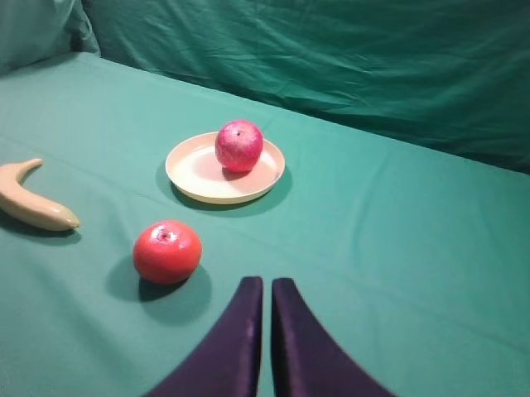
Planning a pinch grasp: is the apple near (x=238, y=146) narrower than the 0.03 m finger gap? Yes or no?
No
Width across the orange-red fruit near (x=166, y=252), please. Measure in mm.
74 mm
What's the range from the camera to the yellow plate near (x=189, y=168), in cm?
66.3 cm
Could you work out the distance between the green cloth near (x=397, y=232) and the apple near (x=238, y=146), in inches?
10.0 in
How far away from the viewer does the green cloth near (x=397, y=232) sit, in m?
0.577 m
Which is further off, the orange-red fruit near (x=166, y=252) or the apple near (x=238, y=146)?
The apple
